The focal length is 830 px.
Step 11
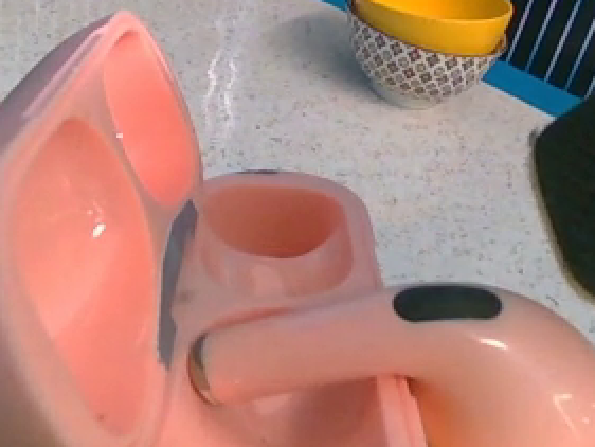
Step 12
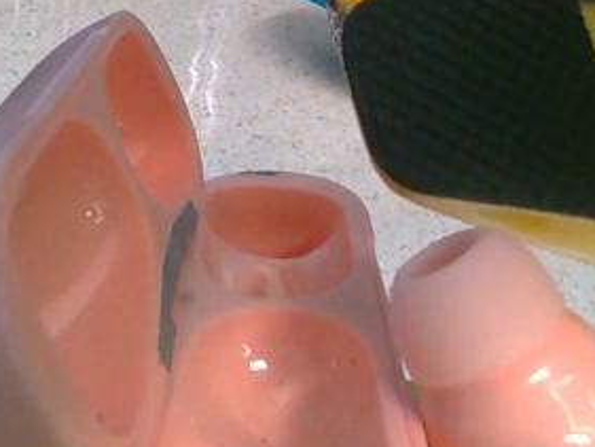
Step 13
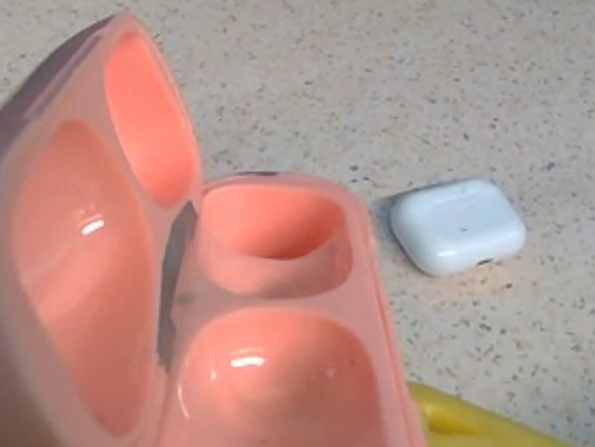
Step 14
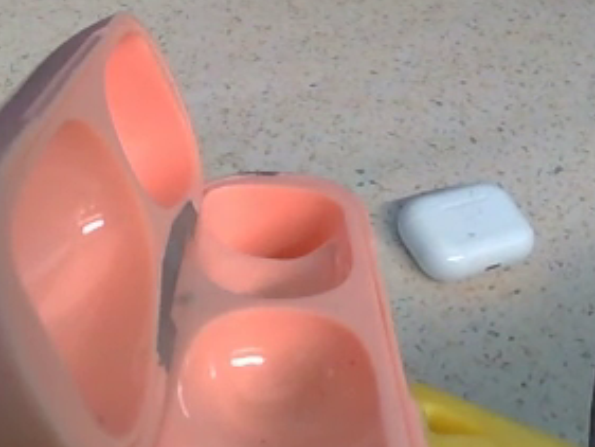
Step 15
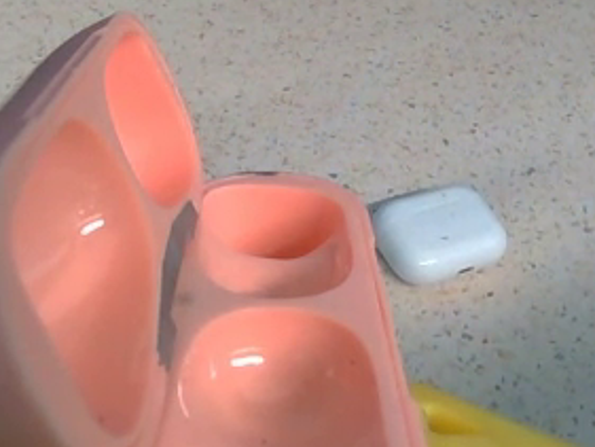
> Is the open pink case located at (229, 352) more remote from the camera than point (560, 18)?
No.
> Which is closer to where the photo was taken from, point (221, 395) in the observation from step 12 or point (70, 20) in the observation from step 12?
Point (221, 395) in the observation from step 12 is the nearer one.
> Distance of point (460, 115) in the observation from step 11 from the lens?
The camera is 607 mm from point (460, 115) in the observation from step 11.
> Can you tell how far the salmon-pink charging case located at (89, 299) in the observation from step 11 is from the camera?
Looks like 62 mm.
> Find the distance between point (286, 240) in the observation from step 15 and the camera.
I'd estimate 96 mm.
